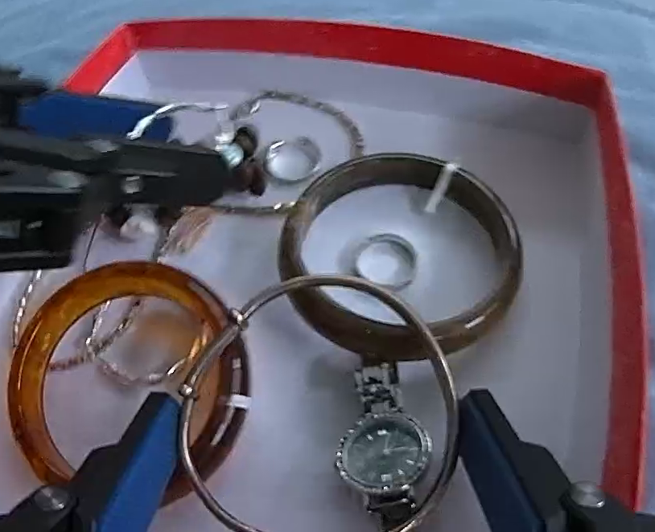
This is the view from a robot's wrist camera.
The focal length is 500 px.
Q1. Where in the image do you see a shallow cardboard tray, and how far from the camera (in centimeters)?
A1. 622,242, 11.5 centimetres

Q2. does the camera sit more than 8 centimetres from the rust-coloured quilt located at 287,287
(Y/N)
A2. Not visible

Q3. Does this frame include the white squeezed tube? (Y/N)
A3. N

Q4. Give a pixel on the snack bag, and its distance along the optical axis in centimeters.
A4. Not visible

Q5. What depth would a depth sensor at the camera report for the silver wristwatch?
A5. 11.5 centimetres

